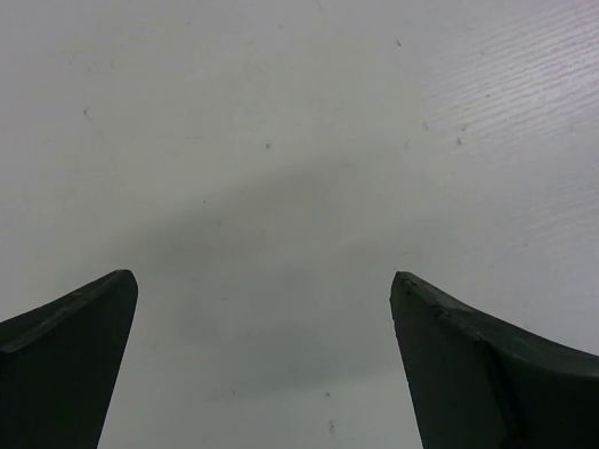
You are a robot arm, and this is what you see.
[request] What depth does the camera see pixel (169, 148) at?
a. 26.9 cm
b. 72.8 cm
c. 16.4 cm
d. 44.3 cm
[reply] a
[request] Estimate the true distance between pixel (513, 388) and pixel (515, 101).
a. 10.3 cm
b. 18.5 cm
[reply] b
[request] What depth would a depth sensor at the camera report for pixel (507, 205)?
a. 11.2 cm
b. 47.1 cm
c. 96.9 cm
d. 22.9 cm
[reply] d
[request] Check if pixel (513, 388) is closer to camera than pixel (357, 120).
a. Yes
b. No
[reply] a
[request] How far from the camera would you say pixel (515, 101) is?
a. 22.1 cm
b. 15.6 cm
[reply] a
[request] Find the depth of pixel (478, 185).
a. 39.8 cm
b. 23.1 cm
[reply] b
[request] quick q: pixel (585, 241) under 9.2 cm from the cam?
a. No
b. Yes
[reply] a
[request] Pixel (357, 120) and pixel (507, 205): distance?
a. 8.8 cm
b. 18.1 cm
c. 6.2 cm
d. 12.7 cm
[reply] a
